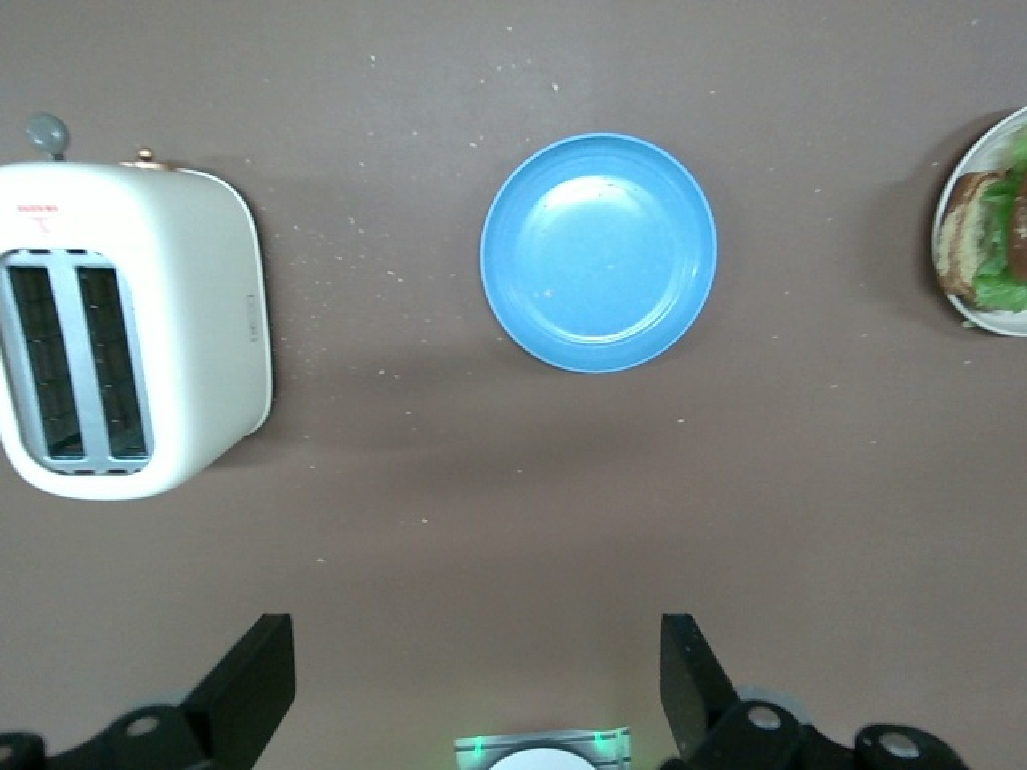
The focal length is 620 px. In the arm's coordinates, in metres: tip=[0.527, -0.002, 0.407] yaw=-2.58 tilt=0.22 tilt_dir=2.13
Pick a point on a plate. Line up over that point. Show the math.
Plate: at (600, 231)
Where the gripper would land: (505, 327)
Gap right in the image ≈ 0.084 m
Gap up in the image ≈ 0.079 m
Image right, in the arm's axes = (cos(yaw), sin(yaw)) = (cos(-2.58), sin(-2.58)) = (-0.846, -0.533)
Image up, in the arm's axes = (-sin(yaw), cos(yaw)) = (0.533, -0.846)
Move = gap right · image right + gap up · image up = 0.084 · (-0.846, -0.533) + 0.079 · (0.533, -0.846) = (-0.029, -0.112) m
Target = tip + move = (0.527, -0.002) + (-0.029, -0.112) = (0.498, -0.114) m
Distance to move = √((-0.029)² + (-0.112)²) = 0.116 m
Lined up already (within 0.02 m)? 0.116 ≥ 0.02, so no
